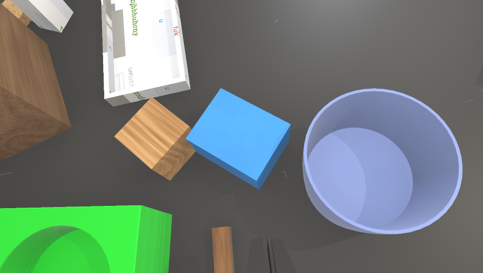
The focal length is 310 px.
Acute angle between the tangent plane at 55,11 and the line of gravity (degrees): 0 deg
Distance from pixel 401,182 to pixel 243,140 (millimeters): 86 millimetres
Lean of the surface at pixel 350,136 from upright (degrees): 90 deg
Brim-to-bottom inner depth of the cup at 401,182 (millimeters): 39 millimetres
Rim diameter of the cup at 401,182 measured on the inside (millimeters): 61 millimetres
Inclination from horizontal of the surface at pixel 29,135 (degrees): 90 deg
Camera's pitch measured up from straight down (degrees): 21 deg
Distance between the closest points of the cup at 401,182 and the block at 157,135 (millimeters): 60 millimetres
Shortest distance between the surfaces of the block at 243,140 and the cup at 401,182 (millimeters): 11 millimetres
